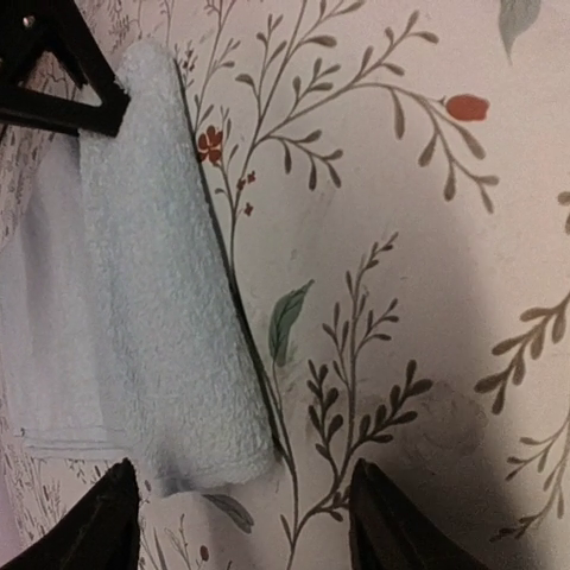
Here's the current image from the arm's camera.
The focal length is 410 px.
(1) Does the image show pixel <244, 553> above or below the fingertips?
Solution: Below.
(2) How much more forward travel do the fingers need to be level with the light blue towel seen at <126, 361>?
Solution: 5.9 cm.
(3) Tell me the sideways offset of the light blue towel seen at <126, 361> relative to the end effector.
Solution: 4.6 cm to the left.
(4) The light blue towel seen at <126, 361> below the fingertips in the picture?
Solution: No.
